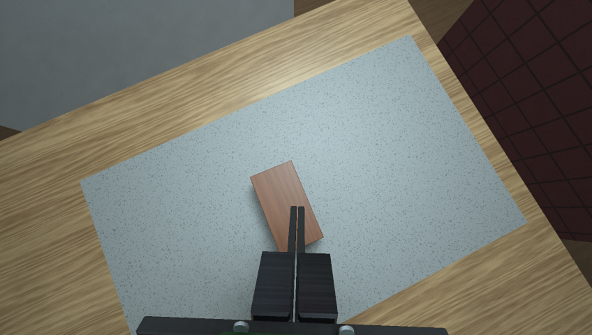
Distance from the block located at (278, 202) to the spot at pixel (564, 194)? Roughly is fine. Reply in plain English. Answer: Around 62cm.
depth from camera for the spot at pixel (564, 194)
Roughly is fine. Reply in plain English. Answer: The depth is 50cm.
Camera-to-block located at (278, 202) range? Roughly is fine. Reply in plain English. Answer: Maybe 23cm.
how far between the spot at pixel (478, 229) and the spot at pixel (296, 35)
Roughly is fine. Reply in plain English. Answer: Roughly 29cm.
